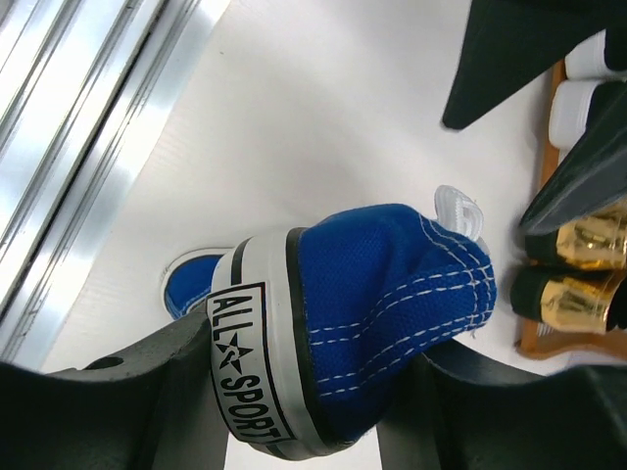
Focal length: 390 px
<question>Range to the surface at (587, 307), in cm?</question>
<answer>42</answer>
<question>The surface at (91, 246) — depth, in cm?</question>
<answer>29</answer>
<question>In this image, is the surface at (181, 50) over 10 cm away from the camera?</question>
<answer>Yes</answer>
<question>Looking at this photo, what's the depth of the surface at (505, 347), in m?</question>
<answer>0.55</answer>
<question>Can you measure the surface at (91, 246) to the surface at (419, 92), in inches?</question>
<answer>13</answer>
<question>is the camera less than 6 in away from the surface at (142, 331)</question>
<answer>No</answer>
